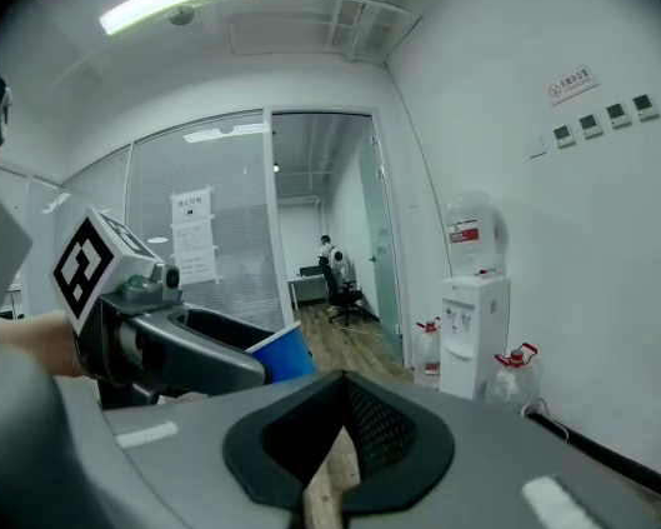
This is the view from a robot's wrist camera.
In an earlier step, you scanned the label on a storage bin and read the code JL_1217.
**Estimate how far from the lens the dispenser at (472,328) is. [mm] Just the number.**
799

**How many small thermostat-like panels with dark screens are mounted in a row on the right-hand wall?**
There are four of them.

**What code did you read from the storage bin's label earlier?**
The code you read was JL_1217.

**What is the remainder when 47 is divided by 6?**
5

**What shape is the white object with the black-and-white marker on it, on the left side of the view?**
A cube

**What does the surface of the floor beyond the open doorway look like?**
It has a brownish wood-plank pattern.

